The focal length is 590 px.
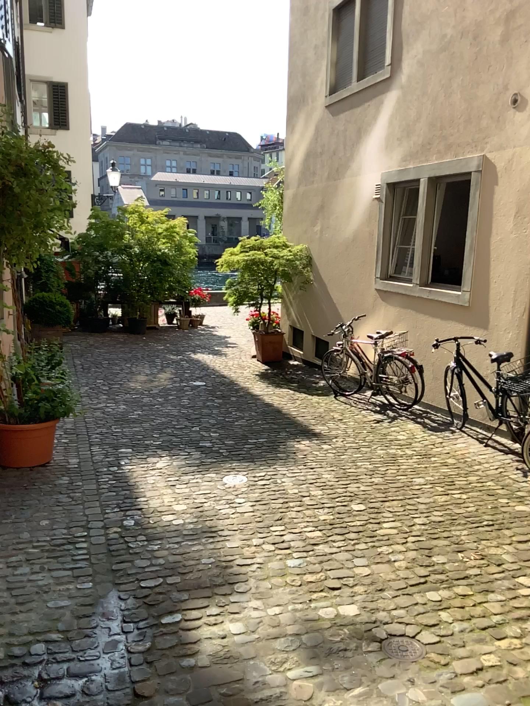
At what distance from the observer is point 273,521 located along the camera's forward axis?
378 cm

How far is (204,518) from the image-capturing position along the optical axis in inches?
150

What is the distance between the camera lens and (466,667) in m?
2.40

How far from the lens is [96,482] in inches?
170

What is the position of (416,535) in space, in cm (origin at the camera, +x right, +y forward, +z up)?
(93, 361, -113)

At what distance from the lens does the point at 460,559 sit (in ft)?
10.8

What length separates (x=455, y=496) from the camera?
4238 millimetres

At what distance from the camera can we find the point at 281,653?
2488 mm

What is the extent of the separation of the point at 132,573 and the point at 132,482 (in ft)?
4.29

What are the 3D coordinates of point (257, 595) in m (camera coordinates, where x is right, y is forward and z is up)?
(-0.05, 2.91, -1.21)

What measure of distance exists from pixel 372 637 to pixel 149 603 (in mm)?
1056

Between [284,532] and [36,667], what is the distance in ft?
5.40

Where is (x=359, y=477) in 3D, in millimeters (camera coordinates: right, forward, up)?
(725, 4598, -987)

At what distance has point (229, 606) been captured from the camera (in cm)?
281

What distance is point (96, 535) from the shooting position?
351 centimetres
